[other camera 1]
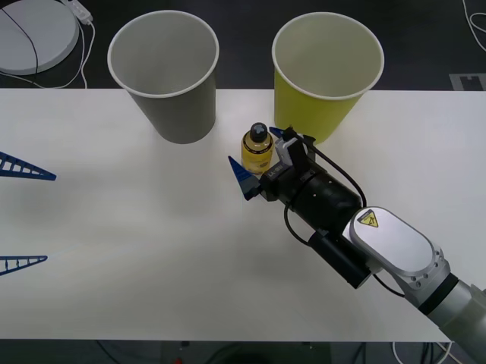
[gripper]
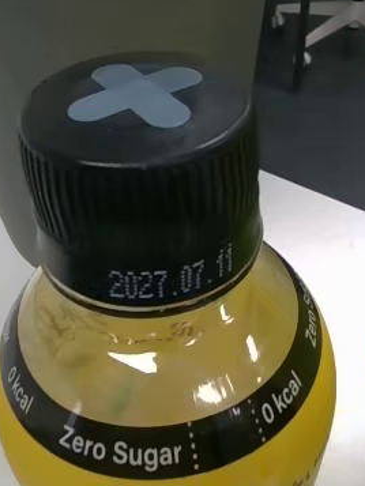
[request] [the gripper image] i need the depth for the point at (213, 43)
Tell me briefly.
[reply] Roughly 0.225 metres.
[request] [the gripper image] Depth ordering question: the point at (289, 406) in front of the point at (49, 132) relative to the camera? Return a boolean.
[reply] false
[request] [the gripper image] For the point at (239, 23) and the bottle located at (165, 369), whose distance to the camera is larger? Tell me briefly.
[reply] The point at (239, 23) lies farther out.
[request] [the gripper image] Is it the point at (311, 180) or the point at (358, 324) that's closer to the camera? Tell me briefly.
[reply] The point at (358, 324) is closest.
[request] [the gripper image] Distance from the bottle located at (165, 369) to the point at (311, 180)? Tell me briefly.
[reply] That's roughly 1.543 metres.
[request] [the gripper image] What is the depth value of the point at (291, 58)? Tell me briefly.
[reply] Roughly 2.140 metres.
